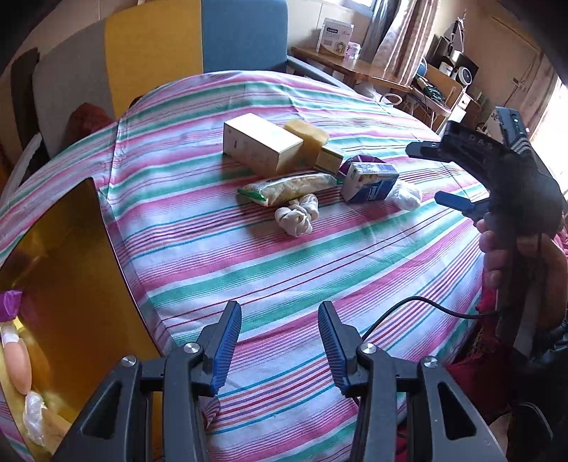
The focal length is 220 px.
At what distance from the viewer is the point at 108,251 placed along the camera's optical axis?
19.2 cm

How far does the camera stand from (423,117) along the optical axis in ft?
4.458

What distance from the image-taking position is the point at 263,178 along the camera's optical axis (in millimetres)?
273

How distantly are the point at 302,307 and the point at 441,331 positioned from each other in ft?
0.604

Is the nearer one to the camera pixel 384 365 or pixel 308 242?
pixel 384 365

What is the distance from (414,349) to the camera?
0.187m

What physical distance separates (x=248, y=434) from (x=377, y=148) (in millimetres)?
480

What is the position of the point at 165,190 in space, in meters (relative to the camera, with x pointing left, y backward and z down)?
(0.143, -0.241, -0.072)

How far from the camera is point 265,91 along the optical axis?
1.168 feet

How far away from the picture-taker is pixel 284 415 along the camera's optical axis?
0.471ft

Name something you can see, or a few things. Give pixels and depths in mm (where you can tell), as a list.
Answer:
- gold tray (67, 270)
- purple wrapper (9, 298)
- noodle packet (288, 187): 227 mm
- cable (416, 298)
- cream box (261, 144): 238 mm
- yellow block (306, 133): 259 mm

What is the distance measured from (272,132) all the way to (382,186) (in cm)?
16.2

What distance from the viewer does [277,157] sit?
0.773 feet

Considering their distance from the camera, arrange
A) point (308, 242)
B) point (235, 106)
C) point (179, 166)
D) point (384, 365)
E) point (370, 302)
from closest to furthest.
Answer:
point (384, 365) → point (370, 302) → point (308, 242) → point (179, 166) → point (235, 106)

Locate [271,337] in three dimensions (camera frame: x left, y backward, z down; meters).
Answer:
(0.007, -0.179, 0.077)

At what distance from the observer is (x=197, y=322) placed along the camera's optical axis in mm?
173

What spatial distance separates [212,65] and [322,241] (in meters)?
0.855
